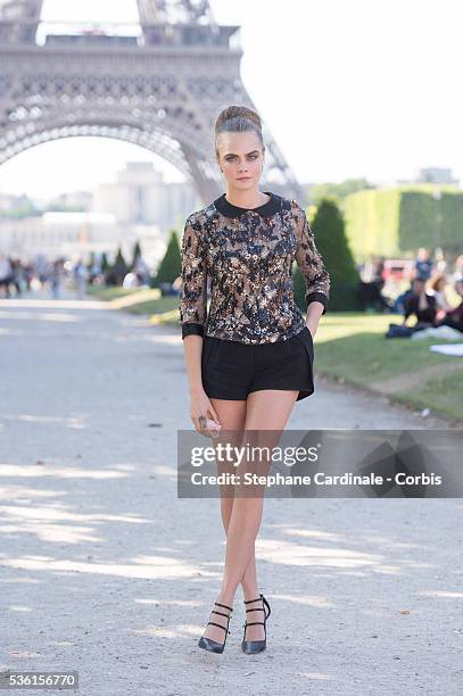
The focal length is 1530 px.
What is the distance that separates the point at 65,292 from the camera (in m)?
57.4

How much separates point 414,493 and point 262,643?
134 inches

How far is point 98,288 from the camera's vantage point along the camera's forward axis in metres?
59.2

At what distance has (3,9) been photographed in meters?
54.5

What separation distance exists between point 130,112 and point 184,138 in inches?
99.7

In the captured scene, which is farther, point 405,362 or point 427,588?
point 405,362

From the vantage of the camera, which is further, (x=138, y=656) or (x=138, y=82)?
(x=138, y=82)

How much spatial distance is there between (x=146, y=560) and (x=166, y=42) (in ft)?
157

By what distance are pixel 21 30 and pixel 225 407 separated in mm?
50890

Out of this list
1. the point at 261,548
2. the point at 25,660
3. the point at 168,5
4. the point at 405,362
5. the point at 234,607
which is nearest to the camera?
the point at 25,660

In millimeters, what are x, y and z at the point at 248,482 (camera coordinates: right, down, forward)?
(50, 395, 4480)

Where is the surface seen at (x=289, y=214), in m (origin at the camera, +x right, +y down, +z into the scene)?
(0.17, -0.40, 4.53)

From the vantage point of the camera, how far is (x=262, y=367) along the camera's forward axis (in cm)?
443

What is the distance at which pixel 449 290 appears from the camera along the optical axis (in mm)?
42281

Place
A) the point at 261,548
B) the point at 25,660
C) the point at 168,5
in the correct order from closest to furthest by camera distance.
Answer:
1. the point at 25,660
2. the point at 261,548
3. the point at 168,5

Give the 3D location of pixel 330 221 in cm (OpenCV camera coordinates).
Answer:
(165, -212, 2553)

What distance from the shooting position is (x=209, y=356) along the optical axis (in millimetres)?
4484

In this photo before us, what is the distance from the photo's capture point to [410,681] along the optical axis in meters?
4.20

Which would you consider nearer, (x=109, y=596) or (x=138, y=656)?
(x=138, y=656)

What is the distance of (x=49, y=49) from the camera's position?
52.7 metres

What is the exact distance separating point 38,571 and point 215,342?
167 cm

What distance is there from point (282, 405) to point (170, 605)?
1.09 m

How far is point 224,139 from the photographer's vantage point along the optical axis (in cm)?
444
